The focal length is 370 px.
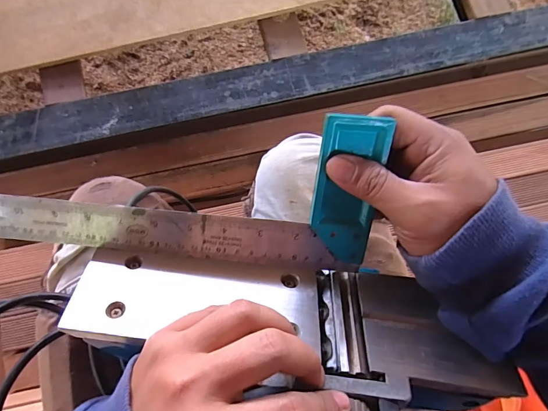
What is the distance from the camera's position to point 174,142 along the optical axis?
2.658ft

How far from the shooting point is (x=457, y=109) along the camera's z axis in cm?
97.0

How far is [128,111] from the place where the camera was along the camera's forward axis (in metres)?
0.762

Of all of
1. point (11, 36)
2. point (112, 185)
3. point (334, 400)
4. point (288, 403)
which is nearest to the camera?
point (288, 403)

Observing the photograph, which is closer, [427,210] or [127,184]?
[427,210]

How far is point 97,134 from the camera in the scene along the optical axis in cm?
73.6

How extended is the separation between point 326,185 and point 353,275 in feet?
0.251

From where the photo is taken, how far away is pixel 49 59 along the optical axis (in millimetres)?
741

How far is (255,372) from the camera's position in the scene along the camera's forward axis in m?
0.176

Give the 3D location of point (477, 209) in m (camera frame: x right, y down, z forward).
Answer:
(0.106, 0.002, 0.213)

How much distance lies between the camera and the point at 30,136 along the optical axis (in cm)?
71.6

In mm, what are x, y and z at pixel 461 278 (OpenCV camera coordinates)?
(100, 40, 217)

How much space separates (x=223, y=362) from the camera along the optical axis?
174 millimetres

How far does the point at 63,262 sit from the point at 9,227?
67 mm

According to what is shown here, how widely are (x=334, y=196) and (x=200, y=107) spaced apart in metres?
0.619

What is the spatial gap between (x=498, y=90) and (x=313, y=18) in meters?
1.279

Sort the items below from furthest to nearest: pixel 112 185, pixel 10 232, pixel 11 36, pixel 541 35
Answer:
pixel 541 35 > pixel 11 36 > pixel 112 185 > pixel 10 232

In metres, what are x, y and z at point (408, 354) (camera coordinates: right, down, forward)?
(0.080, 0.091, 0.237)

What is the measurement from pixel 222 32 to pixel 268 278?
1.905 meters

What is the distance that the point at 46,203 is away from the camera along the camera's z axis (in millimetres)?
249

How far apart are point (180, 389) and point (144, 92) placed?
736 mm

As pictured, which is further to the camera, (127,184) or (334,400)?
(127,184)

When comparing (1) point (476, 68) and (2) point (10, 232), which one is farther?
(1) point (476, 68)
